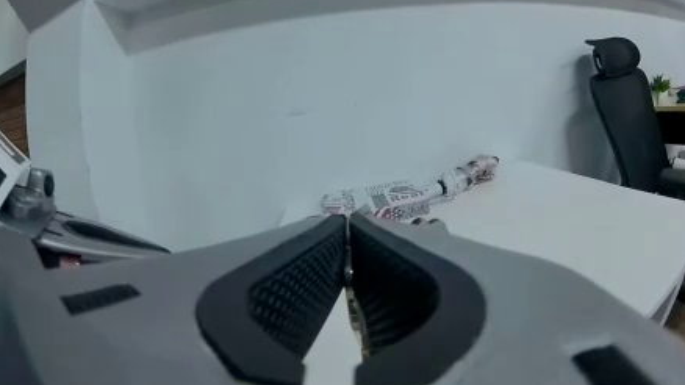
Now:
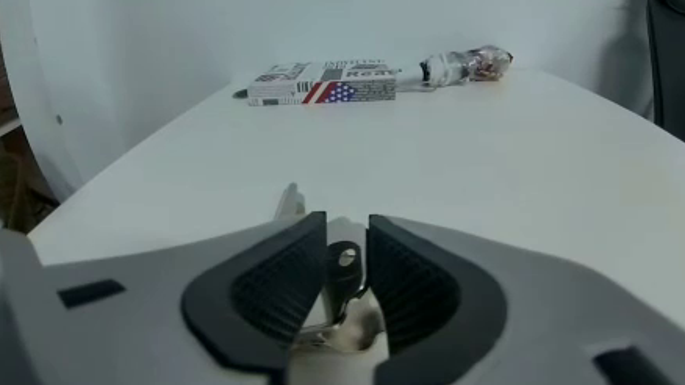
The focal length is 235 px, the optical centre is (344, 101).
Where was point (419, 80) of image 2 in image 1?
[440, 194]
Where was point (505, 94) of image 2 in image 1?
[500, 188]
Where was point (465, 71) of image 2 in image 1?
[469, 179]
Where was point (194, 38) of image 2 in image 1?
[251, 175]
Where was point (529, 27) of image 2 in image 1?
[505, 131]
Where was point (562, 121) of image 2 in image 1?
[540, 201]
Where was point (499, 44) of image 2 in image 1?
[487, 152]
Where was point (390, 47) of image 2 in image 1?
[410, 169]
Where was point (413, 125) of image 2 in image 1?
[451, 229]
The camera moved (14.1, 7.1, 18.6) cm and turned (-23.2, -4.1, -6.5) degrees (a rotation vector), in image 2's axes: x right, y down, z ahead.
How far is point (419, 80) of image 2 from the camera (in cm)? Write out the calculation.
Match in image 1: (440, 194)
Lens distortion: too large to triangulate
Depth ≈ 43.5 cm
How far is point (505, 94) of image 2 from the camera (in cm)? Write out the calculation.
Match in image 1: (500, 188)
Lens distortion: too large to triangulate
Depth ≈ 38.6 cm
